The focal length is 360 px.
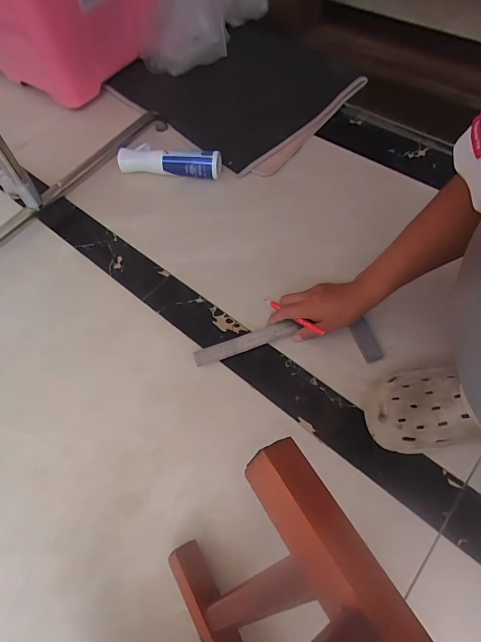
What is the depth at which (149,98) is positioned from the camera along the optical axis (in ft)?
3.745

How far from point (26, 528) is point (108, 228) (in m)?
0.574

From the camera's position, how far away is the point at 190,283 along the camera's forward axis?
71.6 centimetres

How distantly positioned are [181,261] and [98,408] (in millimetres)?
323

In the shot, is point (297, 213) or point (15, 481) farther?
point (297, 213)

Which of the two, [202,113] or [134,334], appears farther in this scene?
[202,113]

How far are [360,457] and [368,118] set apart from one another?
82.4 cm

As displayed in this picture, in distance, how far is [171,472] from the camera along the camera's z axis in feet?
1.790

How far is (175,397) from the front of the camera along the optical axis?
1.940 feet

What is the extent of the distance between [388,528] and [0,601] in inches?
21.40

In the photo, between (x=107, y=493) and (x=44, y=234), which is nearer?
(x=107, y=493)

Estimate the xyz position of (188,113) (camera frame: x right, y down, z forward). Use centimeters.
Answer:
(-18.1, -71.7, 126.1)

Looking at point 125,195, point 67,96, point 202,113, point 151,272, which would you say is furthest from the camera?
point 202,113

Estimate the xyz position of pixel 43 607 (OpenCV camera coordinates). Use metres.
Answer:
(-0.268, 0.389, 0.470)

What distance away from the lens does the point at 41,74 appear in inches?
42.27

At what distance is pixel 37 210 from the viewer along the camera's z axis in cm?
74.5

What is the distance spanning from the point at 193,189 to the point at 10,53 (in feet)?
2.431

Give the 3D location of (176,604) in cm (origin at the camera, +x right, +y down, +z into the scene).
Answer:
(-8.6, 37.8, 47.1)

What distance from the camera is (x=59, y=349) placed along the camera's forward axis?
0.635m

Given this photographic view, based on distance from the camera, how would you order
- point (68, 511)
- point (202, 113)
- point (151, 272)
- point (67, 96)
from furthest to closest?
point (202, 113)
point (67, 96)
point (151, 272)
point (68, 511)

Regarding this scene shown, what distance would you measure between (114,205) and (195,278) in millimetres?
264

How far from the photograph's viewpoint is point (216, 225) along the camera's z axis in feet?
2.542

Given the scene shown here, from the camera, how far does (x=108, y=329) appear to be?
0.657 m
